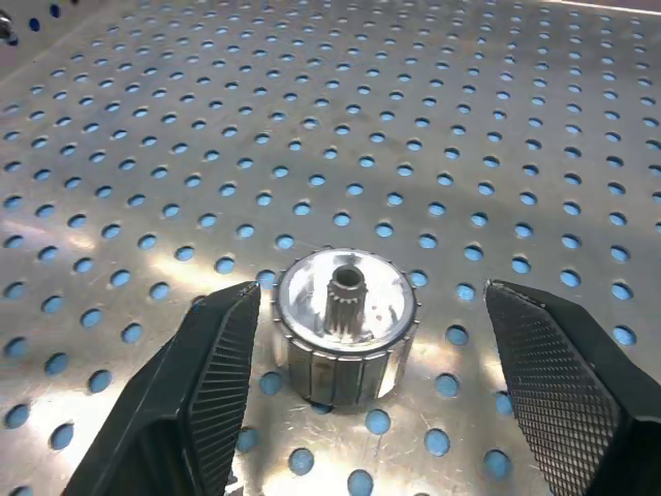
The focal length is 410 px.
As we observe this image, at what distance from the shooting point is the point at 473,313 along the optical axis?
129 mm

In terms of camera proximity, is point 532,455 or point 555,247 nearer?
point 532,455

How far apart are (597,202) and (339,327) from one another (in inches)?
4.84

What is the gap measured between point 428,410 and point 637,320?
7.4 cm

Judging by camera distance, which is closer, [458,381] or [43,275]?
[458,381]

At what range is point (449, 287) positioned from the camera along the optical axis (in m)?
0.14

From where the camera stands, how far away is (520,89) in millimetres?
203

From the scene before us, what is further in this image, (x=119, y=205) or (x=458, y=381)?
(x=119, y=205)

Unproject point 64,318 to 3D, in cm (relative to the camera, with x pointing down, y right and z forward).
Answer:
(2.3, -8.4, 12.9)

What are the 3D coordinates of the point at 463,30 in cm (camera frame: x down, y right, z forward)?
(-12.9, 8.0, 24.1)

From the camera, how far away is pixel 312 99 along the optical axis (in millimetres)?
199

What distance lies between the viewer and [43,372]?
11.9cm

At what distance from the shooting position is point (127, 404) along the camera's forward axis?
6.2 centimetres

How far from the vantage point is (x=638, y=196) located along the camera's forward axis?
6.20 inches

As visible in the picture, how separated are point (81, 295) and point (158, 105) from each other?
10.7cm

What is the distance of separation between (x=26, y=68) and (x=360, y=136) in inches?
7.10

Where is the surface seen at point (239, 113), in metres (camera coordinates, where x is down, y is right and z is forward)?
(-0.064, -0.042, 0.194)

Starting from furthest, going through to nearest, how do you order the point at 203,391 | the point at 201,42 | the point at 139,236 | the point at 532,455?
the point at 201,42
the point at 139,236
the point at 532,455
the point at 203,391

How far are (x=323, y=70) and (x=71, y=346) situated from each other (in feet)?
0.56

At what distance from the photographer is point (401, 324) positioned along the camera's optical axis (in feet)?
0.32

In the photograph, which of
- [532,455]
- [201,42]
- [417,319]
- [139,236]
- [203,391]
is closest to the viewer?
[203,391]

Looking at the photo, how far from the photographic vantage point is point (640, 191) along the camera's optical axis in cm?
15.9

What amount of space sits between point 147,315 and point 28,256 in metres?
0.06
